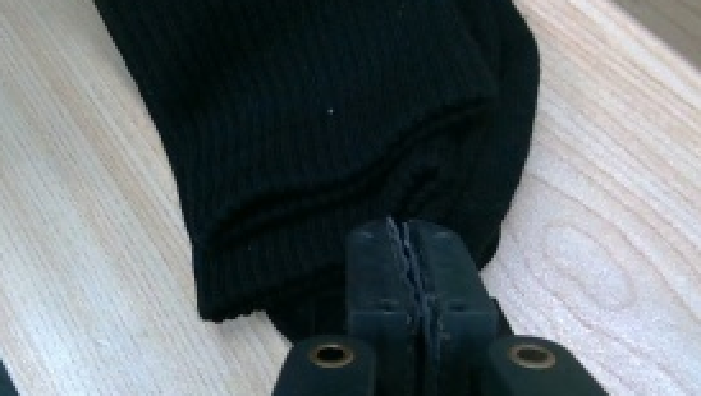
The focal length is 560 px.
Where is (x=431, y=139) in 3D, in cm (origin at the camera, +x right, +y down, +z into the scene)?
(1.6, -1.2, 11.2)

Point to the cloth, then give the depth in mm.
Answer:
[323,65], 123 mm

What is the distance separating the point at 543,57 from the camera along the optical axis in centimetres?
14.6

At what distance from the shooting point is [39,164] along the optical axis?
0.163m

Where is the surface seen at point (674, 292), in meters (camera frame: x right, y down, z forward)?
(0.072, 0.021, 0.122)

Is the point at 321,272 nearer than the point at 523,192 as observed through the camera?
Yes

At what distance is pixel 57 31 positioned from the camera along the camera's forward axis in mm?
179

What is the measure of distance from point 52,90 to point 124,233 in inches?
2.20

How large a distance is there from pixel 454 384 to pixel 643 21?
11.7 centimetres

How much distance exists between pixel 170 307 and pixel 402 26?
3.51 inches

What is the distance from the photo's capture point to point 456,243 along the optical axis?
9.3 centimetres

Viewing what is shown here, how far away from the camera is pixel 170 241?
0.148 m

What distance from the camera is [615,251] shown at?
127mm

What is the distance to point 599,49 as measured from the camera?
0.144 m

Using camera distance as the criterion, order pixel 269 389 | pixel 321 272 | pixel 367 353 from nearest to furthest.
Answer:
pixel 367 353 < pixel 321 272 < pixel 269 389

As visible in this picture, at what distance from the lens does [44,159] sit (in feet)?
0.537

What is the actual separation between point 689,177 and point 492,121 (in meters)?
0.053

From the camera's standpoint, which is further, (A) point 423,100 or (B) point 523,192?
(B) point 523,192
